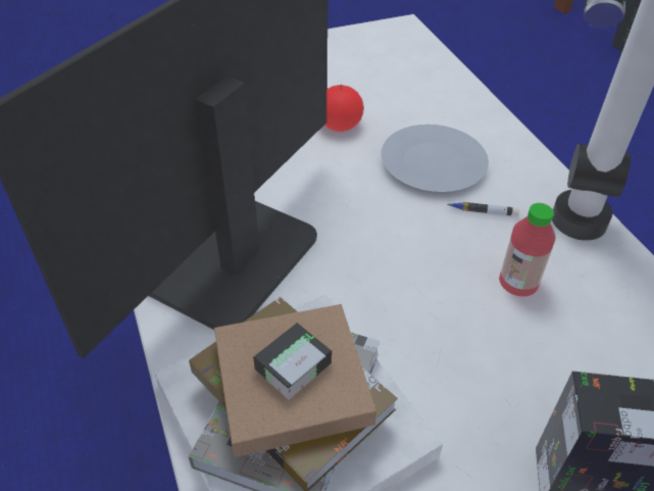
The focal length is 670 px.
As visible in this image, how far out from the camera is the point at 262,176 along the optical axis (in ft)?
3.015

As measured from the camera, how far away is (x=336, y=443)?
26.04 inches

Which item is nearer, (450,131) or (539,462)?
(539,462)

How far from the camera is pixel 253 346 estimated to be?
70.7 centimetres

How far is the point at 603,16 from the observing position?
1.214m

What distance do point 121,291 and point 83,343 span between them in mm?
67

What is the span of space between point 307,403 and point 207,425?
116 millimetres

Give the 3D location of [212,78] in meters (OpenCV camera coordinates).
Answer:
(-0.125, -0.183, 0.734)

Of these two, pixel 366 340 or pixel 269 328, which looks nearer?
pixel 269 328

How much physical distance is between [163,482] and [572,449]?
115.2cm

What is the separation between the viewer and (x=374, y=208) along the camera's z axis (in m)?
1.014

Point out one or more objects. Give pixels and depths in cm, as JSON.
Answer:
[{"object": "can", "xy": [605, 1], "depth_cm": 118.4}, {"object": "plate", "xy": [435, 157], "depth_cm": 109.5}, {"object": "marker", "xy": [487, 208], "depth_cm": 99.9}, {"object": "box", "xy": [610, 442], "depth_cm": 59.4}]

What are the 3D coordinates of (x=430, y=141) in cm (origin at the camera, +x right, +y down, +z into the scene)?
(17.5, -17.7, 112.4)

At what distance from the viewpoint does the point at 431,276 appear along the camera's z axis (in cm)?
92.0

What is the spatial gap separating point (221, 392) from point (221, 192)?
238 millimetres

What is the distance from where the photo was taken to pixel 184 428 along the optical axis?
0.727m

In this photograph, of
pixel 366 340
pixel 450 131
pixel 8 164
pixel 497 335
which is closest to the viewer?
pixel 8 164

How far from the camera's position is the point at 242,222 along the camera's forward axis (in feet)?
2.831
